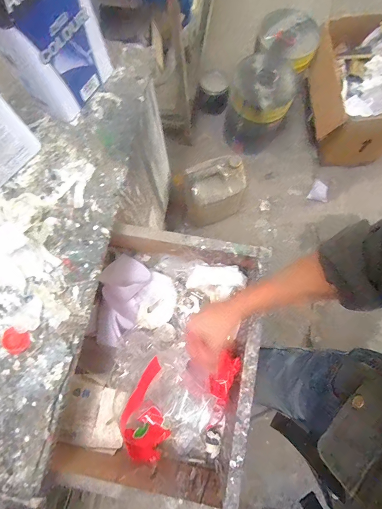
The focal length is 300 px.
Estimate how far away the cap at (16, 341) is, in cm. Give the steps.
Edges: (1, 341), (31, 341)
Actual span ≈ 5.0 cm
Span in the image = 31 - 1 = 30 px
Depth = focal length × actual span / span in the image = 300 × 5.0 / 30 = 50.0 cm
